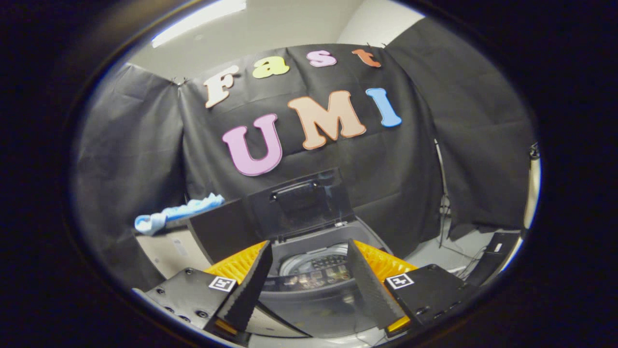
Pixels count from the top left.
Measured from the camera, the point at column 397, row 179 is 29.3 in away.
The depth of the point at column 376, row 89 is 28.0 in.
The point at column 342, row 156 and the point at column 376, row 89 sit about 20.7 in from each other.
The range from the camera to the point at column 342, row 156 is 28.3 in.
The point at column 390, row 267 and the point at column 397, row 179 sit about 30.3 in from each other.
The point at column 390, row 267 lies at roughly 3.3 in from the camera.
A straight line from the point at column 393, row 156 to the point at column 306, row 82 would be 25.3 in long.
